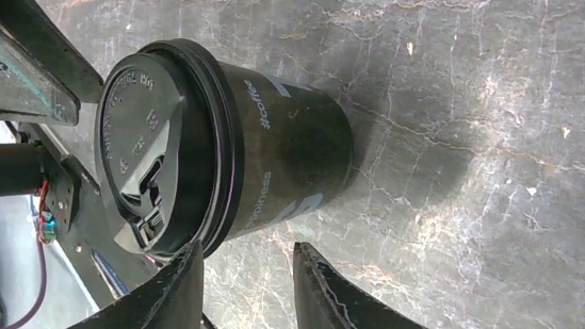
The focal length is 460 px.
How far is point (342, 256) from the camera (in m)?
0.245
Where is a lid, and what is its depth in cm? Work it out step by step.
Position in the image: (156, 133)
Edges: (156, 54), (156, 252)
Span in the image = 252 - 54 = 198 px
Real span: about 7.3 cm
Distance = focal length * real span / span in the image = 460 * 7.3 / 198 = 17.0 cm
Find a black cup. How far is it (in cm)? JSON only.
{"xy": [225, 140], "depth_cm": 16.0}
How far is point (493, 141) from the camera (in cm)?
18.3
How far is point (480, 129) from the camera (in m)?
0.186
